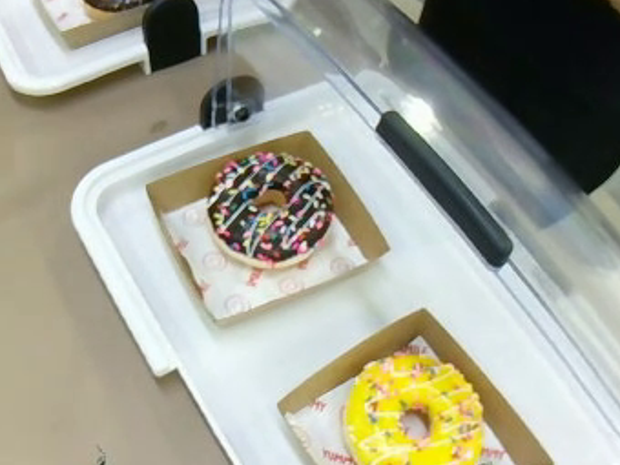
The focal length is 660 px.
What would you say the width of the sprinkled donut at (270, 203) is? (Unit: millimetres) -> about 90 millimetres
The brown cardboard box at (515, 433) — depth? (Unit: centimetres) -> about 41.7 centimetres
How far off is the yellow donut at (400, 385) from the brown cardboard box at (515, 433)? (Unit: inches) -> about 3.4 inches
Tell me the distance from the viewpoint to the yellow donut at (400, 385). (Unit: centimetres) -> about 41.9 centimetres
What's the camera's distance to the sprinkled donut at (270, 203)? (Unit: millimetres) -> about 480 millimetres
